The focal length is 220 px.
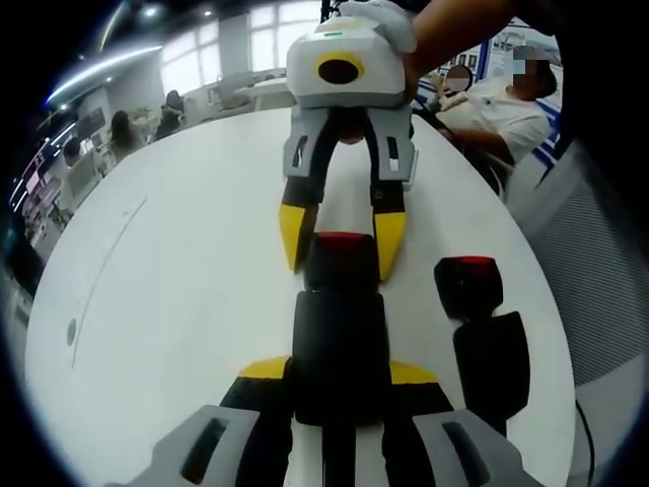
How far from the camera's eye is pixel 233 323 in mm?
137

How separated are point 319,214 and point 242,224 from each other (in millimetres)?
78

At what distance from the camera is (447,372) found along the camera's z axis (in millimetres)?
118

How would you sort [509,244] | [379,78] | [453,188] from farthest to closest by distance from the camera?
[453,188]
[509,244]
[379,78]

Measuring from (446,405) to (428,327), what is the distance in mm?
85

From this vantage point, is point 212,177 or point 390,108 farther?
point 212,177

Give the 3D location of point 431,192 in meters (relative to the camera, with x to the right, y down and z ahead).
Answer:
(0.124, -0.086, 0.243)

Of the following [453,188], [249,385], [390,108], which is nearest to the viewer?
[249,385]

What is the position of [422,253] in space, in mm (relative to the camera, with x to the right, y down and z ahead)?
(79, -6, 181)

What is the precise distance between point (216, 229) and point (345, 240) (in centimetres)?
13.6

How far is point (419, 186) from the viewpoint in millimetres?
249

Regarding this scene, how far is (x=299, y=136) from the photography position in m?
0.148

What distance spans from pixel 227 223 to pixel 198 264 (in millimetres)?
54

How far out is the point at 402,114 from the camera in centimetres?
12.9

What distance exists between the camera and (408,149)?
0.134m

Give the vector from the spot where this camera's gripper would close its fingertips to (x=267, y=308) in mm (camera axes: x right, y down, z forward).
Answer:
(-52, -24, 30)

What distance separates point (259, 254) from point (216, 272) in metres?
0.041

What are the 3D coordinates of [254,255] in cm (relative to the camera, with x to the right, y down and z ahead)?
(-6.9, -0.4, 17.5)

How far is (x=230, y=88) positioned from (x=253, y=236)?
11.643 feet

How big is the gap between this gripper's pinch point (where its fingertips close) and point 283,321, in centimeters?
4.9

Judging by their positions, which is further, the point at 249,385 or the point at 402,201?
the point at 402,201

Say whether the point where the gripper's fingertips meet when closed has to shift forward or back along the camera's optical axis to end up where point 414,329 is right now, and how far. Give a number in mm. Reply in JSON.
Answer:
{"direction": "forward", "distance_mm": 23}

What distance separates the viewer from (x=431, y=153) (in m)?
0.326

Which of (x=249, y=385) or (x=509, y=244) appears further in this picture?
(x=509, y=244)

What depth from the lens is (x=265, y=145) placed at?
326mm

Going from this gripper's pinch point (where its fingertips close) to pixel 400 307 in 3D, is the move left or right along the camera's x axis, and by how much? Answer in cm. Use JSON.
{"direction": "right", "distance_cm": 4.4}

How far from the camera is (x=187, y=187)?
250 millimetres
